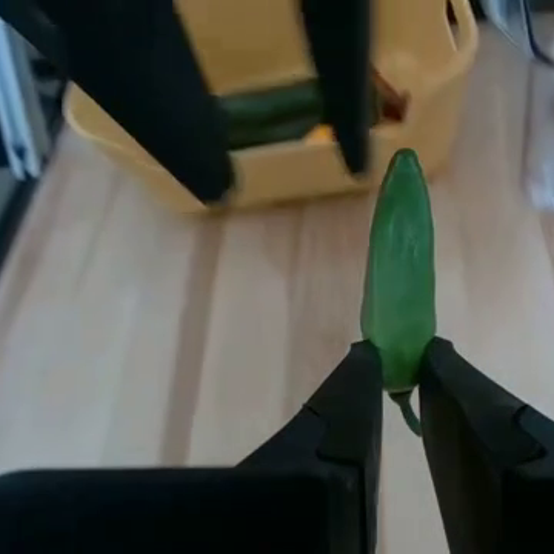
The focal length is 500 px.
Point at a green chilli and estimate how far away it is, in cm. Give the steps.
Location: (397, 300)
Endpoints: (365, 287), (434, 293)
Size in the image = sqrt((434 - 365)^2 + (293 - 287)^2) = 69 px
Real size: about 1.5 cm
Distance from the camera = focal length * real size / size in the image = 500 * 1.5 / 69 = 10.9 cm
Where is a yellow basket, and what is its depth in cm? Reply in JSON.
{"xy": [246, 33], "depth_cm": 33.5}
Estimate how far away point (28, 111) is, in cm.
34.4
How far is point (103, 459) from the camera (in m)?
0.234
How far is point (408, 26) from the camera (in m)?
0.329
